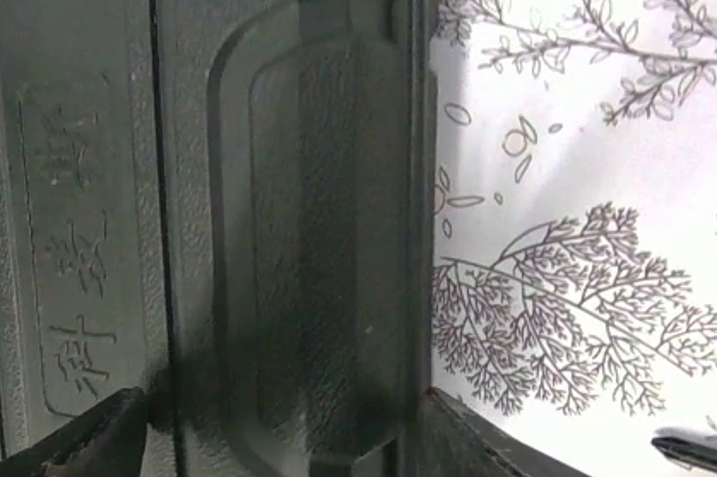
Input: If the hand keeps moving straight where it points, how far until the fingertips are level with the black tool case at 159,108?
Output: About 36 millimetres, forward only.
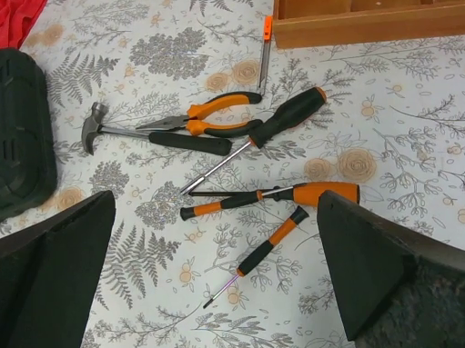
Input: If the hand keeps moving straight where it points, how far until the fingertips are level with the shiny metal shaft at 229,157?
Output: About 182 millimetres, forward only.
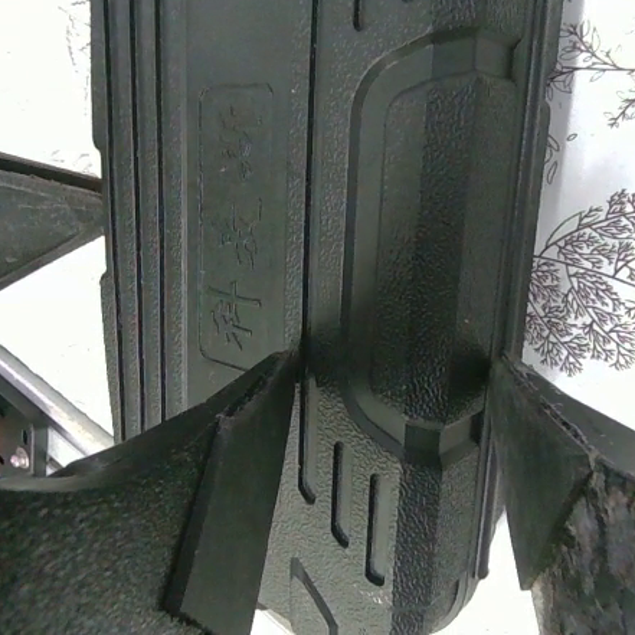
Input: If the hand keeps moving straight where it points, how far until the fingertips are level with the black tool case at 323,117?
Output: About 35 millimetres, forward only.
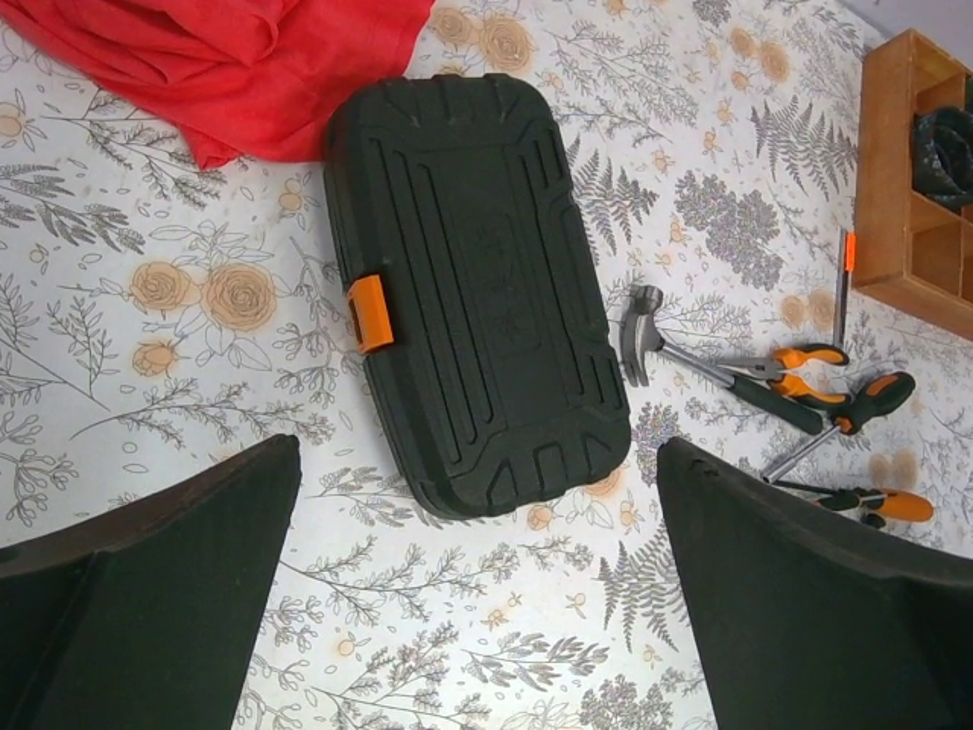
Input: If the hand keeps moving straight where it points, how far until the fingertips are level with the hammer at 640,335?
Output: About 214 millimetres, forward only.
